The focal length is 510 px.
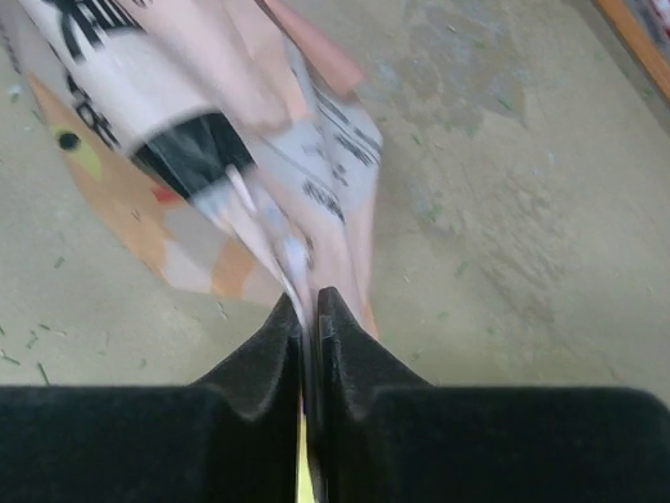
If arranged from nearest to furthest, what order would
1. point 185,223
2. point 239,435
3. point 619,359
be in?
point 239,435 < point 185,223 < point 619,359

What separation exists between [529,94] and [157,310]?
0.840 ft

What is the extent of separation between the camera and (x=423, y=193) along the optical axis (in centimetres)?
30.2

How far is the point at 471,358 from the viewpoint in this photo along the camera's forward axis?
1.039 feet

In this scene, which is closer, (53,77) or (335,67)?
(53,77)

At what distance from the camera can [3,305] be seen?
0.974ft

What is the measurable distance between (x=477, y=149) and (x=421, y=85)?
5.0 cm

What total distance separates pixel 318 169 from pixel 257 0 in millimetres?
68

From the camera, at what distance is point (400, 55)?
29.1 cm

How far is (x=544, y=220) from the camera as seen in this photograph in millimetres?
308

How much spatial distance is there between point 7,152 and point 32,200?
31 millimetres

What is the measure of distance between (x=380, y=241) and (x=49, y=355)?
21.4 centimetres

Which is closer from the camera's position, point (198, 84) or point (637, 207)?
point (198, 84)

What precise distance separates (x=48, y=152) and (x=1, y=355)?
0.128m

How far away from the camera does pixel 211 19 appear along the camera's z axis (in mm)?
154

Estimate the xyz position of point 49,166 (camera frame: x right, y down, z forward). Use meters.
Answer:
(-0.168, -0.050, 0.288)

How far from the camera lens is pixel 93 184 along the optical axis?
191 mm

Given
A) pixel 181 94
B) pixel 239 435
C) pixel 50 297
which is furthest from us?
pixel 50 297

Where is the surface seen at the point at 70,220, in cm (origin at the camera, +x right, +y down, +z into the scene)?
(-15.8, -1.8, 29.3)

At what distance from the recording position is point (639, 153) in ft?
1.004

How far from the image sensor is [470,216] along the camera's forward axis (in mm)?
305

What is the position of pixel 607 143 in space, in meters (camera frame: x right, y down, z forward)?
(0.163, -0.065, 0.304)

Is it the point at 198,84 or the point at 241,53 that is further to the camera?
the point at 241,53
